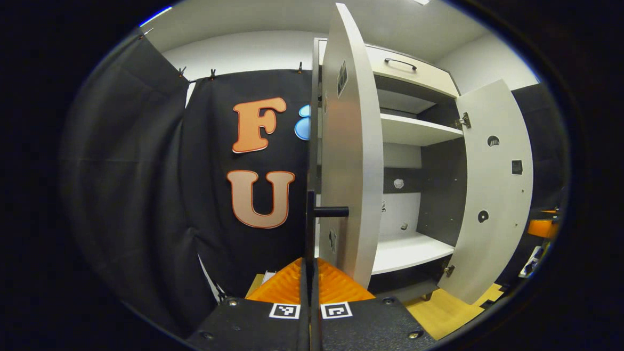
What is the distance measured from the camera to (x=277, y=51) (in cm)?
35.9

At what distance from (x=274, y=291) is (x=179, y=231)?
1.246 ft

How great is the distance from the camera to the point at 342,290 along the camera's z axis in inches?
2.95

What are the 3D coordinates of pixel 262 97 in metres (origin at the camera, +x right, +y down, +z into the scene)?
(-0.114, -0.208, 0.349)

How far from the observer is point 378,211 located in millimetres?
89

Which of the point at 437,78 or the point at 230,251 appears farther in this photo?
the point at 230,251

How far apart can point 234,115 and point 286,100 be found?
0.412 feet

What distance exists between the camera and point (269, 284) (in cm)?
8.1

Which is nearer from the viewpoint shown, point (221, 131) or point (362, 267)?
point (362, 267)

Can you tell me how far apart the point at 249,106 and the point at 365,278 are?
0.405m

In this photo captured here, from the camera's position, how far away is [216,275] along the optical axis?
32.3cm

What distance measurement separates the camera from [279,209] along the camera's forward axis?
1.140 feet

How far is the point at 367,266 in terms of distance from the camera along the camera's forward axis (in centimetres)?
8.8

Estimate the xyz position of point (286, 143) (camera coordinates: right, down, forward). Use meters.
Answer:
(-0.054, -0.077, 0.352)

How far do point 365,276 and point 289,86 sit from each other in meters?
0.425

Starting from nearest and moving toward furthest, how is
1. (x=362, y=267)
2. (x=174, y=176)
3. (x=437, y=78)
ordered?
(x=362, y=267) → (x=437, y=78) → (x=174, y=176)

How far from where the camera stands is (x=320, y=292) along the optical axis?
7.5 centimetres

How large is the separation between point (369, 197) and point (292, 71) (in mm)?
422

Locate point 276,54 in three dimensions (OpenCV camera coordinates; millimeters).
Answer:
(-101, -393, 360)

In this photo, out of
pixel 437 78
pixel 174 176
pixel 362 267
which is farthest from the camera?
pixel 174 176

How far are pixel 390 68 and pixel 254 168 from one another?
1.066 ft

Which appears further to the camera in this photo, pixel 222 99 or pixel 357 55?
pixel 222 99

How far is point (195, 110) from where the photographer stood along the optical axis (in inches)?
12.82
